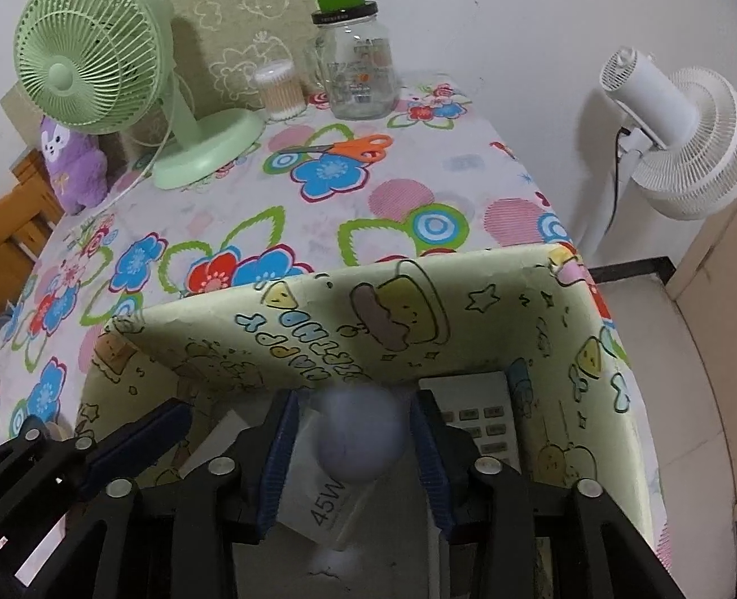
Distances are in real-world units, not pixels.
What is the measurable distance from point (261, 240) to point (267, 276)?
41mm

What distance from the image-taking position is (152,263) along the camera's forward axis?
0.29 m

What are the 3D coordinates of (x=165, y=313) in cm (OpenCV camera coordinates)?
(-8.0, 0.5, 12.0)

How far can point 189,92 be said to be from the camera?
0.41 meters

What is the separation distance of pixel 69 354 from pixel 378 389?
1.034ft

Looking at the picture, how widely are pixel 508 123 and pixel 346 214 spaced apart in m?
0.43

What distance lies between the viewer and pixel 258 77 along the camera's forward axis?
36.5 cm

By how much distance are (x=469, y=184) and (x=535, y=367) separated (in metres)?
0.20

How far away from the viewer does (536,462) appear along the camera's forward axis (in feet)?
0.40

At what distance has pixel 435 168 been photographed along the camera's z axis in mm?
295

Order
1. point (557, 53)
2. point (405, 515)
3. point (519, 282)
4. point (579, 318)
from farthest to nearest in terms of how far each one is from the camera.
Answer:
point (557, 53) > point (405, 515) > point (519, 282) > point (579, 318)

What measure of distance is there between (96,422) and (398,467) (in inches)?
5.50

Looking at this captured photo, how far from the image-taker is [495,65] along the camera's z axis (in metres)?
0.43

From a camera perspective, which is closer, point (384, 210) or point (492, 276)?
point (492, 276)

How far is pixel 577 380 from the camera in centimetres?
9.5

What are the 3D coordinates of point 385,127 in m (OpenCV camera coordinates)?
(0.020, -0.190, 0.352)

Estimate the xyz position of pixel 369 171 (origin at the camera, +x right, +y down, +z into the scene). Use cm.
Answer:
(0.2, -11.8, 30.6)

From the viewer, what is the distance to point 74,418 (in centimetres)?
20.8

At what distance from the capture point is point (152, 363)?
13.9 cm

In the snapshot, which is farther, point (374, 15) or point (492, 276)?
point (374, 15)

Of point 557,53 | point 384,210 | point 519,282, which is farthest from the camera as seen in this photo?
point 557,53

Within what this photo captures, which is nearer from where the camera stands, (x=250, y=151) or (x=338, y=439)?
(x=338, y=439)

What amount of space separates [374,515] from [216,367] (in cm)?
10.3
